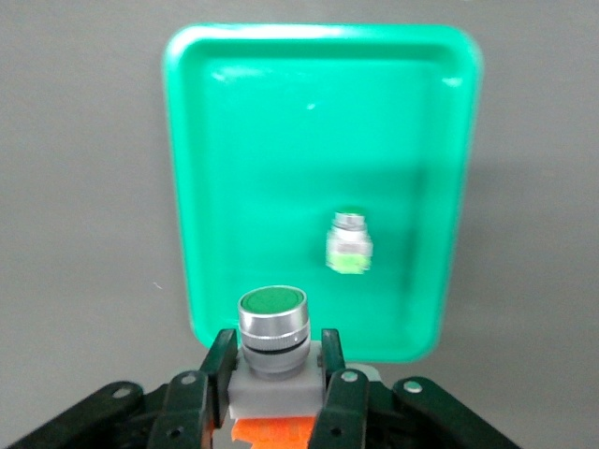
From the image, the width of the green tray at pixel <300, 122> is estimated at 26.5 cm.
